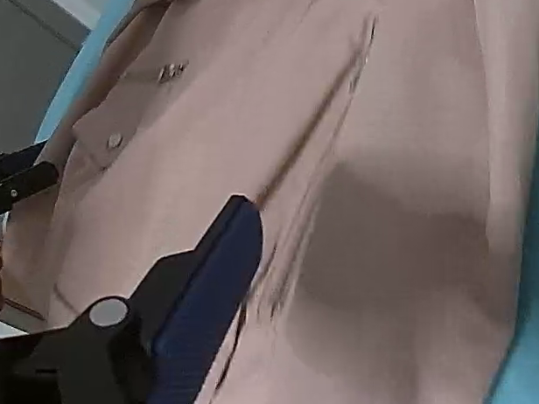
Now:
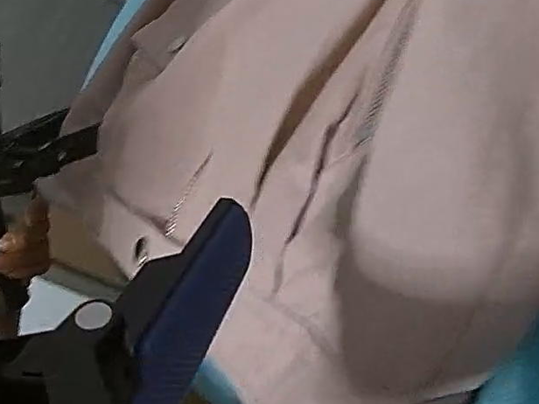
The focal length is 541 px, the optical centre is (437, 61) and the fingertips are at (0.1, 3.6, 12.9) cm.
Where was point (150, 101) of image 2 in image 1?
[91, 205]
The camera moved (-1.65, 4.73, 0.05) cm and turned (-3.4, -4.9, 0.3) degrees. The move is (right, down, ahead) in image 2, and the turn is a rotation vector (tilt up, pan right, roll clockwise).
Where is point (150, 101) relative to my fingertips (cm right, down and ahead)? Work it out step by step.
Match in image 1: (91, 205)
Lens distortion: too large to triangulate
Estimated depth ≈ 27.3 cm
Right of the camera ≈ -16.2 cm
Down from the camera ≈ 2.3 cm
Offset = (right, down, depth) - fingertips = (-16.2, 2.3, 27.3) - (0.1, 3.6, 12.9) = (-16.3, -1.3, 14.4) cm
Between the fingers? no
